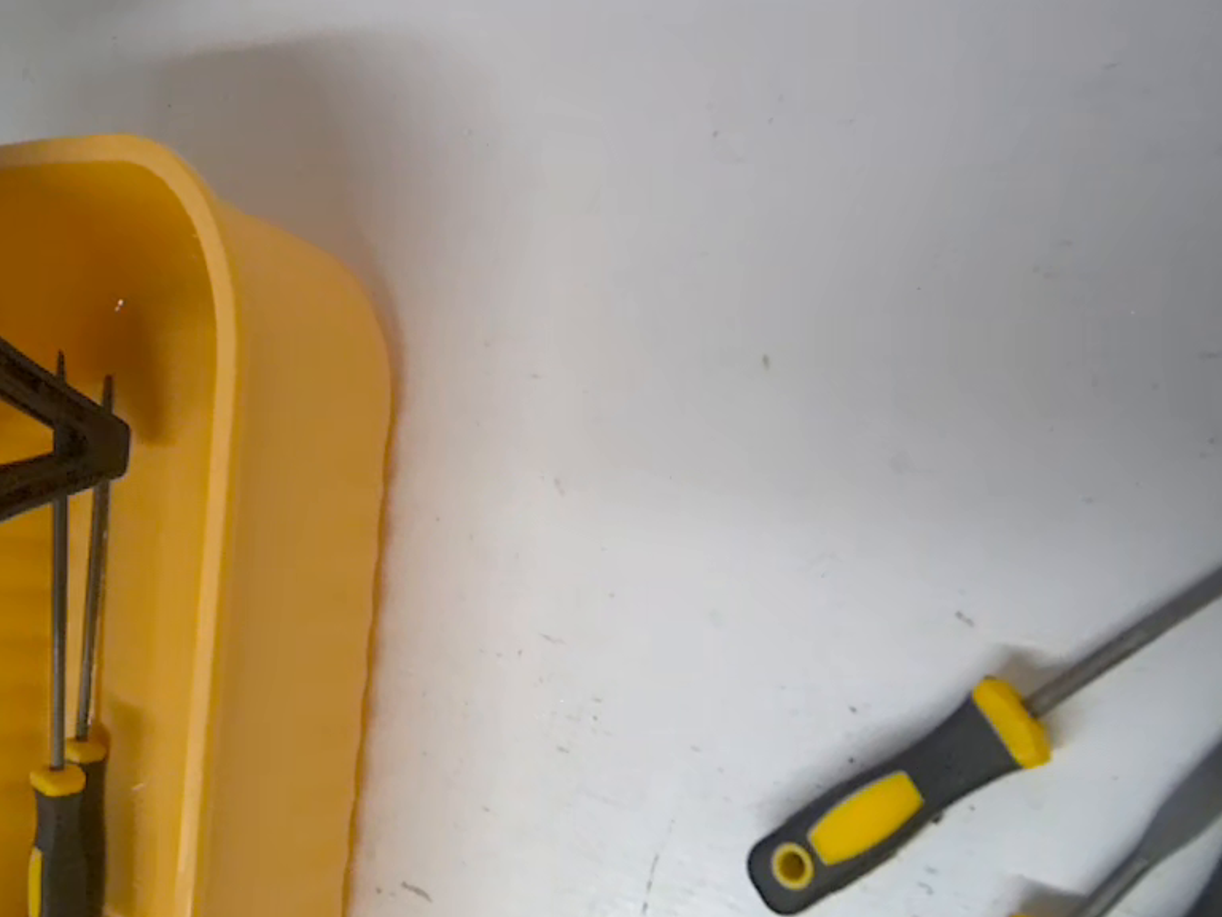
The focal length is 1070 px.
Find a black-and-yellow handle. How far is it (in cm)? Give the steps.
Position in the image: (993, 739)
Edges: (757, 892), (1029, 711)
Apparent size = sqrt((1029 - 757)^2 + (892 - 711)^2) = 327 px
Actual size ≈ 6.0 cm
Distance from the camera = focal length * actual size / apparent size = 1070 * 6.0 / 327 = 19.6 cm
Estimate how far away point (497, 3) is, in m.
0.264
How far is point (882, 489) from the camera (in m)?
0.212
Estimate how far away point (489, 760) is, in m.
0.269
